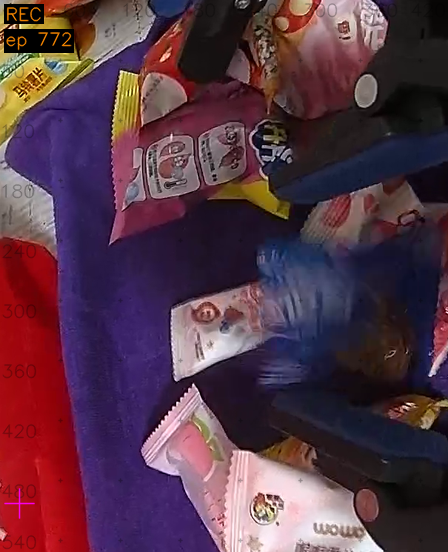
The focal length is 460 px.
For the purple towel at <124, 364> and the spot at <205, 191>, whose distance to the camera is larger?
purple towel at <124, 364>
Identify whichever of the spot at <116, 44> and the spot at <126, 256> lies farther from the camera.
spot at <116, 44>
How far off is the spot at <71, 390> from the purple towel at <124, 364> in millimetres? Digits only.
30
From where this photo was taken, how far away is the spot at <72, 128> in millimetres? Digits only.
259
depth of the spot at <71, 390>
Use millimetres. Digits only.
210
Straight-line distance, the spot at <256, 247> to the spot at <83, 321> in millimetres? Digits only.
94
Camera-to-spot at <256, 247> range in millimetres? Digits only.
217
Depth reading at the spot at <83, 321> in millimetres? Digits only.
222
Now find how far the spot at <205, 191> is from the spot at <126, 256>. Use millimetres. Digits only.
73
